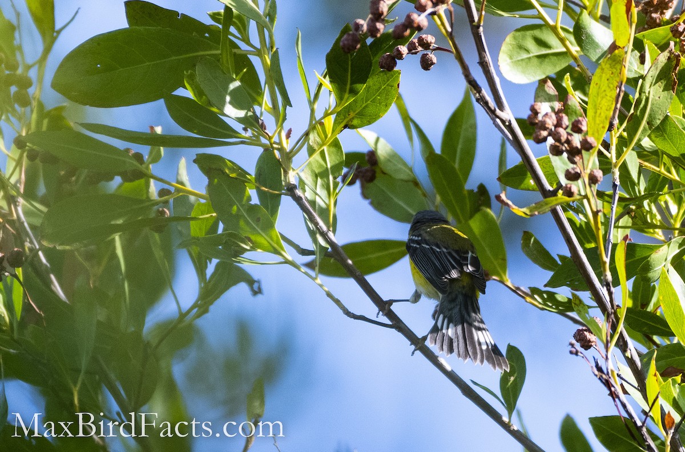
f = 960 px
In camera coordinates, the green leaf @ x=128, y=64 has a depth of 567 millimeters.
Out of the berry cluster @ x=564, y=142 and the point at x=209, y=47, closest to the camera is the berry cluster @ x=564, y=142.
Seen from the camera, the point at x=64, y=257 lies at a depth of 536 millimeters.
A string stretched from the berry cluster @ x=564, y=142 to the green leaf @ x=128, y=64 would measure 256 millimeters.
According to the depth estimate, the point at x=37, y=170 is 574 millimeters from the camera.
